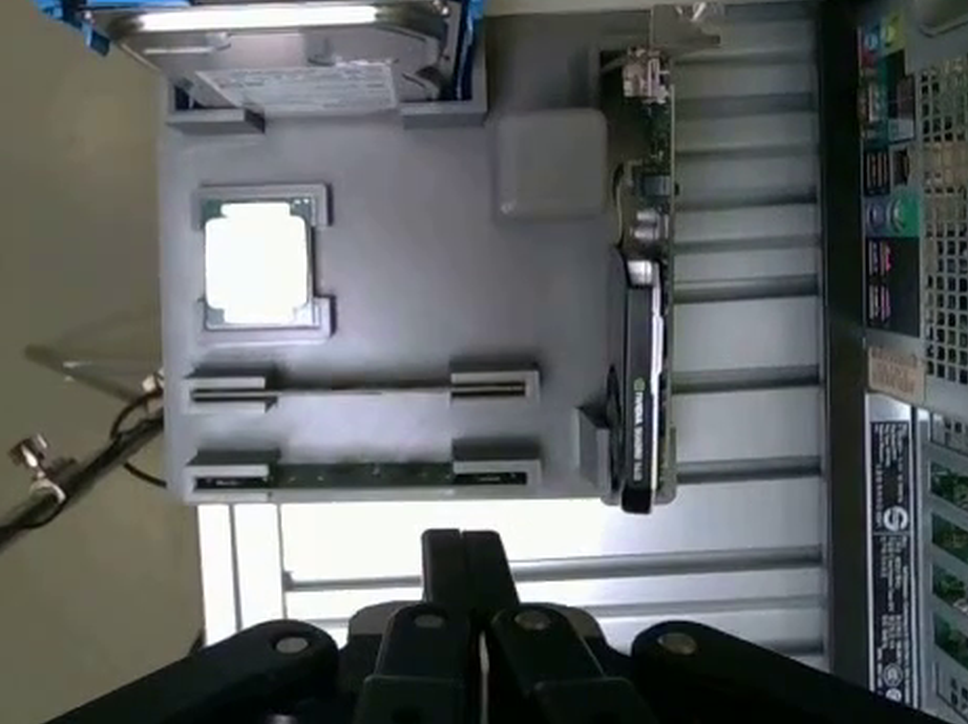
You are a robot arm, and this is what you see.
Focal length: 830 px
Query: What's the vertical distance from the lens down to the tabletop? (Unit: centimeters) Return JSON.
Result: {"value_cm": 36.3}
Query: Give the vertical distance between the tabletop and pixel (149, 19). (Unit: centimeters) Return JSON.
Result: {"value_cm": 15.4}
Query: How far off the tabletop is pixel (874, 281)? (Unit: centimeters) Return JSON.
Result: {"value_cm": 2.2}
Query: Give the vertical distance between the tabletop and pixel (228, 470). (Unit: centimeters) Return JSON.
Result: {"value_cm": 3.0}
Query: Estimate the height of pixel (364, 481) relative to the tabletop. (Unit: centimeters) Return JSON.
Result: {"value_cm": 2.2}
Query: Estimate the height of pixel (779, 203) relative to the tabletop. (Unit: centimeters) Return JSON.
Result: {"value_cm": 0.0}
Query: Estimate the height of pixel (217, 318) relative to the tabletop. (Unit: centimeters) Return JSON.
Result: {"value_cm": 2.1}
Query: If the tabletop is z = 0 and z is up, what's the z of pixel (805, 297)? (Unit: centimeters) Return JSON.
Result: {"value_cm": 0.0}
